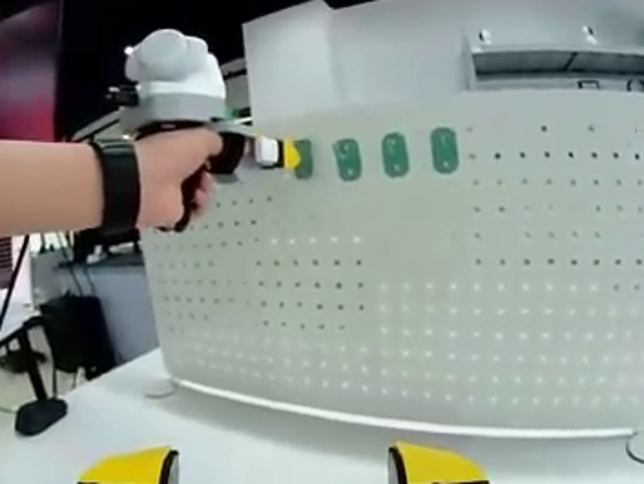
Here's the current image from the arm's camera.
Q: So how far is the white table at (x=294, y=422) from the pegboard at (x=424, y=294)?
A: 0.233 m.
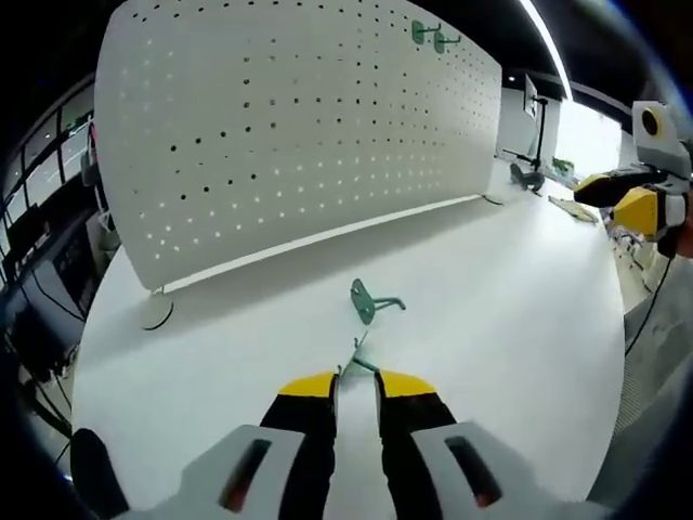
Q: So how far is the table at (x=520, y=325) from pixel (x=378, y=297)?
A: 0.151 m.
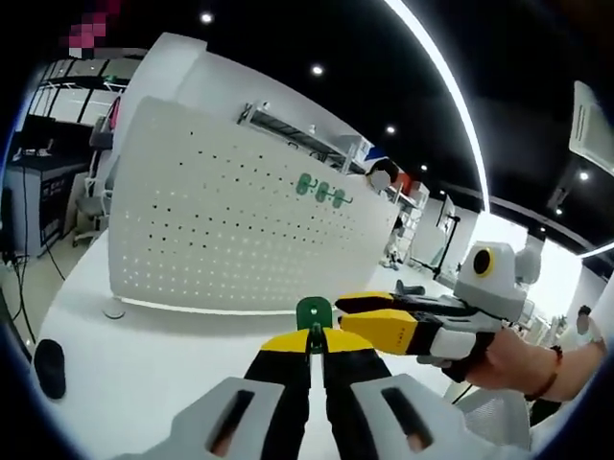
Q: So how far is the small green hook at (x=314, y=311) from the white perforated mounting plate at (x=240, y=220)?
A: 0.265 m.
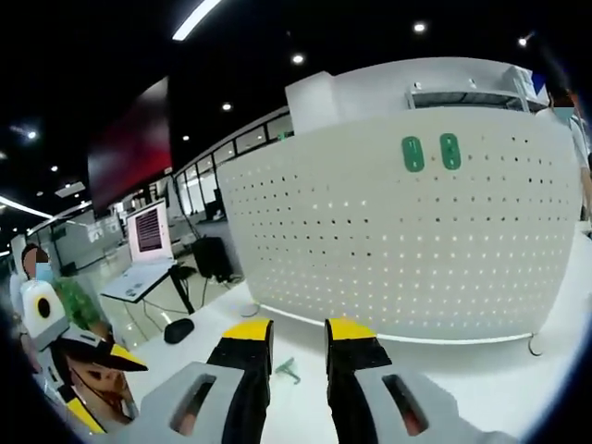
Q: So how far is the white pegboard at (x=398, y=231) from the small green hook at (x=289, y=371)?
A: 0.287 m.
